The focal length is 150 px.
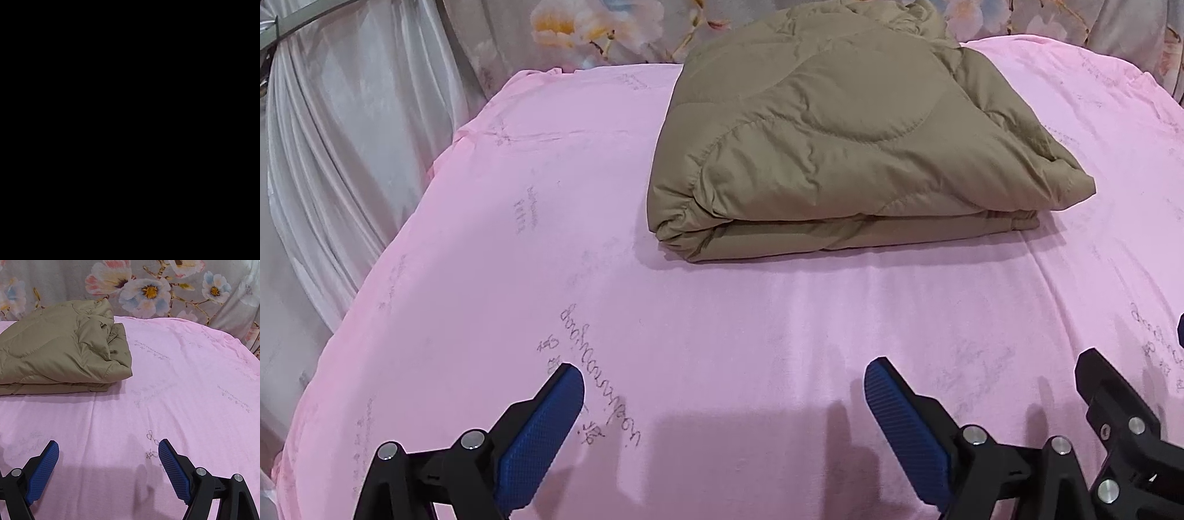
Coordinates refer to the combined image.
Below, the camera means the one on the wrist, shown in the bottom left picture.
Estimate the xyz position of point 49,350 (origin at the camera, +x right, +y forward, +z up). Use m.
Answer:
(-0.100, 0.159, 0.053)

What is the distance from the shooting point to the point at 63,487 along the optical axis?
96 millimetres

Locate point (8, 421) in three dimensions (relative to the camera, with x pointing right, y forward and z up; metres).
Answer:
(-0.157, 0.136, -0.037)

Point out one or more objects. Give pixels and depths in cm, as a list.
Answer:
- pink sheet (179, 392): 23.4 cm

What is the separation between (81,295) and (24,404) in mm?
512

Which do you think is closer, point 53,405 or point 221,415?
point 53,405

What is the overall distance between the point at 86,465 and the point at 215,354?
0.519 meters

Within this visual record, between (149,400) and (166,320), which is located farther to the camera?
(166,320)

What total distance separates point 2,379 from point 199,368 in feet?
1.292

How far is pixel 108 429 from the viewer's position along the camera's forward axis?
158mm

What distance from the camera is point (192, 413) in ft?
0.651

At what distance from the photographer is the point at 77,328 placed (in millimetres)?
206

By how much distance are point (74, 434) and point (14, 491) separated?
0.105m

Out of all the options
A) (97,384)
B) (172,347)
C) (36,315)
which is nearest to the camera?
(97,384)

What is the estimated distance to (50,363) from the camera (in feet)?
0.498

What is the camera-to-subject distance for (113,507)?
9.1 cm

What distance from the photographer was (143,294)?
0.504 metres

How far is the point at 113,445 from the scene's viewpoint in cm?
14.2
